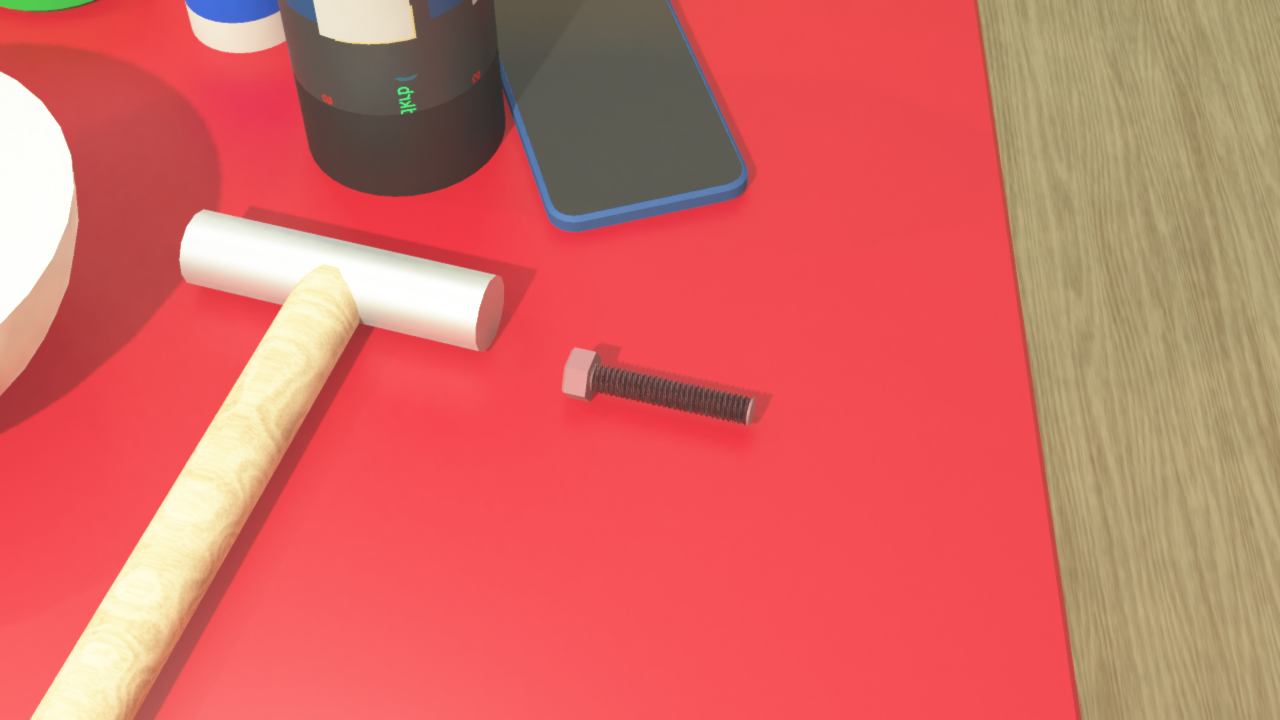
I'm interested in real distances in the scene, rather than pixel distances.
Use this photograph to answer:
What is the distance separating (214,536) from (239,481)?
2.0 centimetres

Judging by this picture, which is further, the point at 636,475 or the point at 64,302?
the point at 64,302

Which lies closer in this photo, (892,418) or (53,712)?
(53,712)

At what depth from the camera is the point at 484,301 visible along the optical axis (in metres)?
0.62

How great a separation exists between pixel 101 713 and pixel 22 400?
14.7 cm

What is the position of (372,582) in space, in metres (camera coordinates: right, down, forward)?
(-0.083, 0.069, 0.575)

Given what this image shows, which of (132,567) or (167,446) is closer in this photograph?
(132,567)

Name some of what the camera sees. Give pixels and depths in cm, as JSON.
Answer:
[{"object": "hammer", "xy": [254, 428], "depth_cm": 58.6}]

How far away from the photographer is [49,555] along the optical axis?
0.58 meters

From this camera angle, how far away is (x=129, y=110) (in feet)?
2.37

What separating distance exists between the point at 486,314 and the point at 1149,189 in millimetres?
1517

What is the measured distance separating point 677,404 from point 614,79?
0.17m

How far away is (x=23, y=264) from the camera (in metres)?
0.64

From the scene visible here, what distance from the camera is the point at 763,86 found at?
0.72m

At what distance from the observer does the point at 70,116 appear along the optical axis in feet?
2.37

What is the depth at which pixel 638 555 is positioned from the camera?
1.901ft

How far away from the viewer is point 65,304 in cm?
65.6

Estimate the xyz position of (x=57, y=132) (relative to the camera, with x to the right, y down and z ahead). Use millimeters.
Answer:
(-192, -75, 612)
